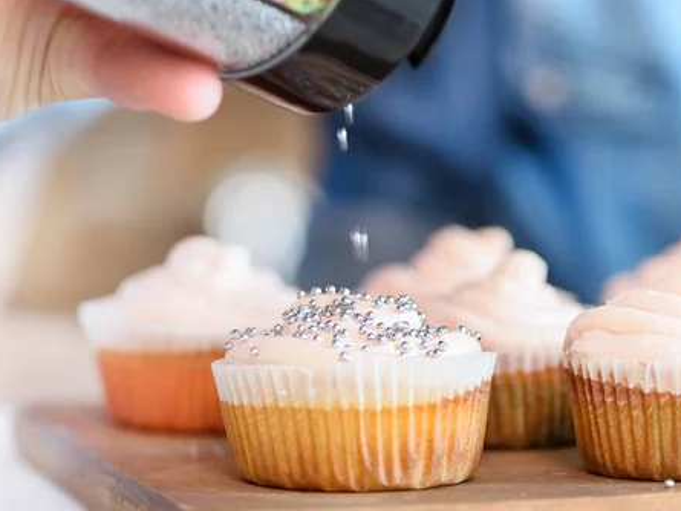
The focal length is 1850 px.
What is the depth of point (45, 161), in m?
0.766
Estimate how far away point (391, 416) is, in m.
0.424
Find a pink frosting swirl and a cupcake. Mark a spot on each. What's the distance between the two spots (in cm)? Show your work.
Pink frosting swirl: pixel (187, 297), depth ≈ 56.4 cm
Cupcake: pixel (354, 398), depth ≈ 42.3 cm
Gap across the image ≈ 5.1 cm
Depth gap = 56.4 − 42.3 = 14.1 cm
Distance = √(gap across the image² + depth gap²) = √(5.1² + 14.1²) = 15.0 cm
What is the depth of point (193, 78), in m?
0.400
